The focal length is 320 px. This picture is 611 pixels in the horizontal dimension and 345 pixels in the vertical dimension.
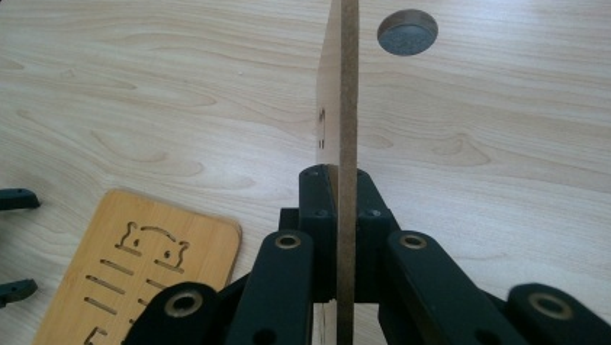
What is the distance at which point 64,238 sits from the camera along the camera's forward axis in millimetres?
281

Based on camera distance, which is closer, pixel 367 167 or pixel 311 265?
pixel 311 265

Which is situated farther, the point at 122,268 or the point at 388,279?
the point at 122,268

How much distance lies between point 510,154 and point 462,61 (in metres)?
0.083

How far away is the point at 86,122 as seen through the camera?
1.065 ft

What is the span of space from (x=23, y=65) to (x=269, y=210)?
37.9 centimetres

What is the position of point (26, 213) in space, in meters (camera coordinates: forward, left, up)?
(0.302, 0.268, -0.040)

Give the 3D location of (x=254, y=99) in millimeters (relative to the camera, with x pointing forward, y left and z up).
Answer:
(282, 45, 66)

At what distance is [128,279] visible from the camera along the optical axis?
0.243 m

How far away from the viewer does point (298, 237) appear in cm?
7.5

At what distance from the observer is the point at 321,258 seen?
8.0 cm

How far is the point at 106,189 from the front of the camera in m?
0.288

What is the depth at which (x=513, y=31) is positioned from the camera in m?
0.245

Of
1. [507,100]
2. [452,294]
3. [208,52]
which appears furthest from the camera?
[208,52]

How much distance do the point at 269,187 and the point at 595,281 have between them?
0.703 ft

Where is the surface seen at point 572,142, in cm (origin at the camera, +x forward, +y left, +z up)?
(20.9, -17.8, 2.0)

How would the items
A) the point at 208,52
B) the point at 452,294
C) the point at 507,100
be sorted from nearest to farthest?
1. the point at 452,294
2. the point at 507,100
3. the point at 208,52

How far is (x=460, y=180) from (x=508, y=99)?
7.2 cm

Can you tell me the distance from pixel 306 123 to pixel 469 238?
0.146 meters

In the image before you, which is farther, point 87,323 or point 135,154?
point 135,154

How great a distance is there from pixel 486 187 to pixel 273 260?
0.195m

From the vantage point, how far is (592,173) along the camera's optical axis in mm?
200

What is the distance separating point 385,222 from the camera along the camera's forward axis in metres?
0.079
